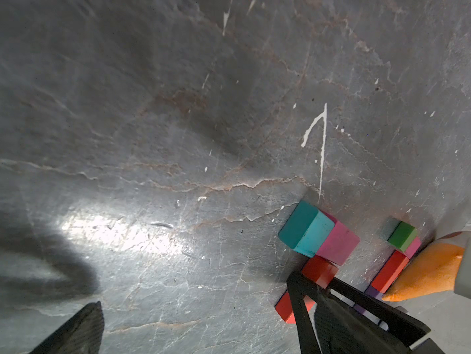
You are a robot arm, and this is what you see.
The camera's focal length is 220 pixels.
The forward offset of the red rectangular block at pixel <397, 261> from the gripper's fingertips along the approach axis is 179 millimeters.
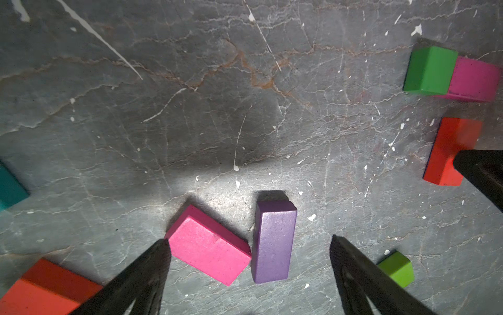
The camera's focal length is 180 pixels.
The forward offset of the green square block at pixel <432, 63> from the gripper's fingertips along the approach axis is 82 millimeters.
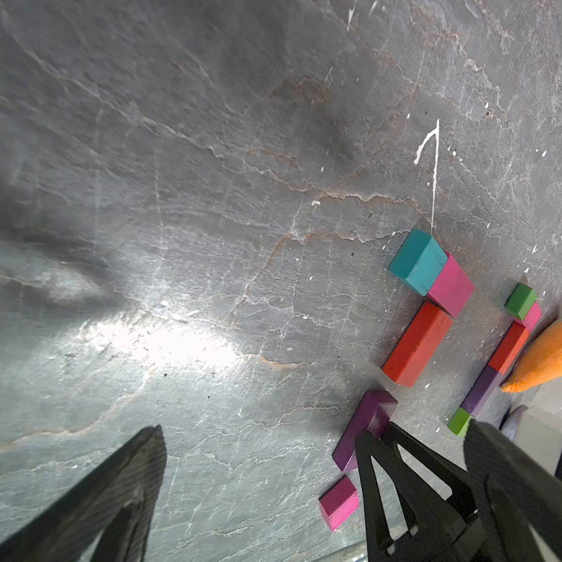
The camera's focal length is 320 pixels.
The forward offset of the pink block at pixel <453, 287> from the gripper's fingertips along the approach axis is 130 millimeters.
